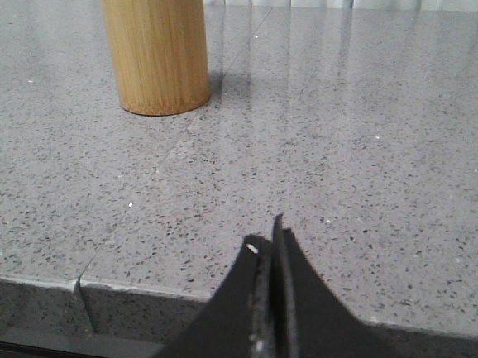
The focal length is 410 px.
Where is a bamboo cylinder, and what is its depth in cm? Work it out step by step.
Location: (151, 2)
Edge pixels: (108, 41), (204, 33)
Size in the image = √((204 − 108)² + (41 − 33)²) = 96 px
Actual size ≈ 7.5 cm
Distance from the camera = focal length × actual size / size in the image = 410 × 7.5 / 96 = 32.0 cm
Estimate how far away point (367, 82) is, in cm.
41.0
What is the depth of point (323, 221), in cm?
22.7
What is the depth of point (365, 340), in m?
0.065
